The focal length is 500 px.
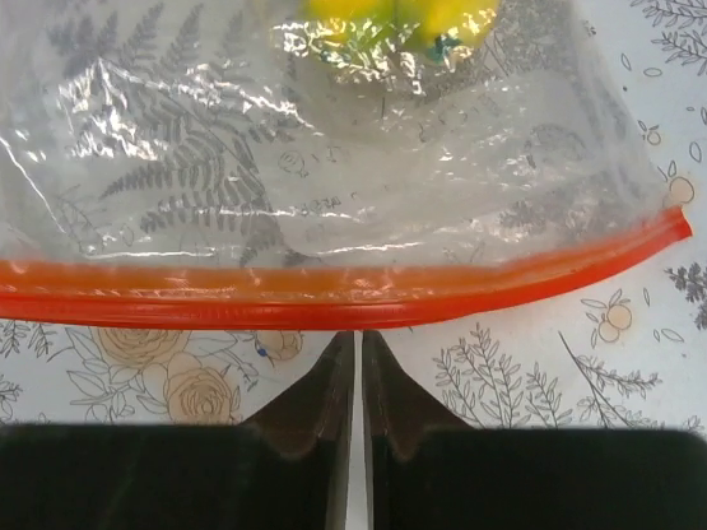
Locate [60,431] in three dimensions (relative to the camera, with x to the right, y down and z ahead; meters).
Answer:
(-0.020, 0.011, 0.033)

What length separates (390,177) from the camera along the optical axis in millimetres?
209

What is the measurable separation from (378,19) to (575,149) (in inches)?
3.84

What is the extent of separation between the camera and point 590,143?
0.209 m

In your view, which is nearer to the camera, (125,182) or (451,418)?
(451,418)

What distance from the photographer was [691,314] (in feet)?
0.645

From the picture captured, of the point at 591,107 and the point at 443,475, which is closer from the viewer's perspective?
the point at 443,475

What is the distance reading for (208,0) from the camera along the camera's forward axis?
0.737ft

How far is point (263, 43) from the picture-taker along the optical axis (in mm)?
220

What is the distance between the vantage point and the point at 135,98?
0.717 ft

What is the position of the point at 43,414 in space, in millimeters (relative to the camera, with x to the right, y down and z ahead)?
(-124, 60, 199)

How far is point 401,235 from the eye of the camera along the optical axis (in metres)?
0.205

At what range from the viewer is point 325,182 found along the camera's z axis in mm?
210

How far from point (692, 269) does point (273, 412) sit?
0.626 feet

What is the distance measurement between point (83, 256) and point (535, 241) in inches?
7.33

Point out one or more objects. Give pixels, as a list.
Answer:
- zip strip [336,301]
- bag film [273,158]

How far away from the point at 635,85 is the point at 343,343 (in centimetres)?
17.7

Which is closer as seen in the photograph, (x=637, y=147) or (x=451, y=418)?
(x=451, y=418)
